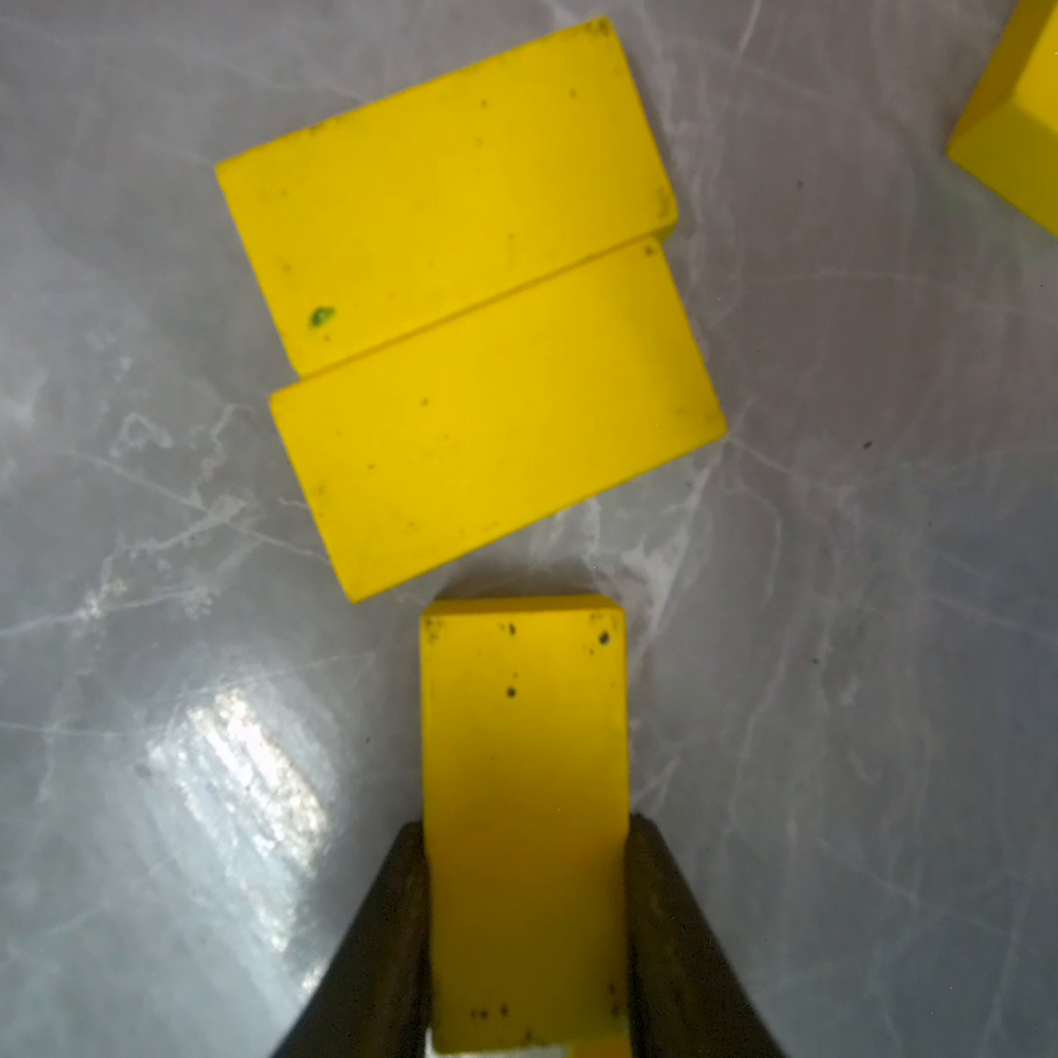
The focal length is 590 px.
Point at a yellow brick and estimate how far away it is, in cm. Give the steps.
Position in the image: (442, 196)
Opposite edges: (255, 272), (645, 120)
Apparent span = √((645 - 255)² + (272 - 120)²) = 419 px
Actual span ≈ 6.0 cm
Distance from the camera = focal length · actual span / apparent span = 590 · 6.0 / 419 = 8.4 cm
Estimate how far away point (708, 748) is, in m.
0.106
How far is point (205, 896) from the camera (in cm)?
9.7
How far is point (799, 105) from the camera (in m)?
0.106
